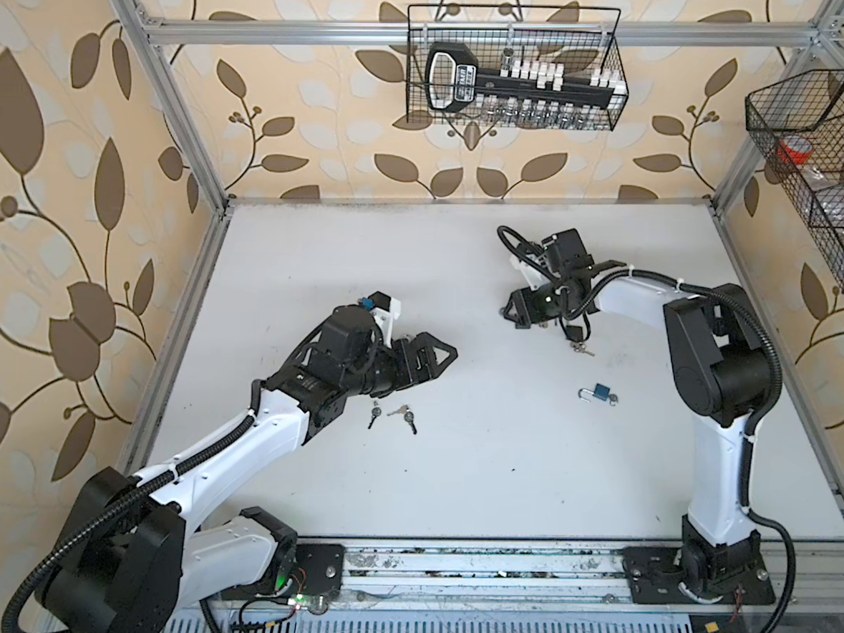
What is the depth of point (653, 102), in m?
1.058
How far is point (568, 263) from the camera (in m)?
0.845
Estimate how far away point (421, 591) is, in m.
0.742
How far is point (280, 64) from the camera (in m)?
1.000
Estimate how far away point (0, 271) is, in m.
0.662
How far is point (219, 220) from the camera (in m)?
1.248
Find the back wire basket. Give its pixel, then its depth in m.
(509, 67), 0.835 m
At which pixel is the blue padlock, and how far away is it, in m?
(598, 393), 0.927 m
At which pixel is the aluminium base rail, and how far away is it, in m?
(398, 591), 0.743 m
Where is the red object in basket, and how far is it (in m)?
(795, 149), 0.898 m
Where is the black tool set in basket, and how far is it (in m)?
(454, 79), 0.859 m
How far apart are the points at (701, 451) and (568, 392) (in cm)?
31.8
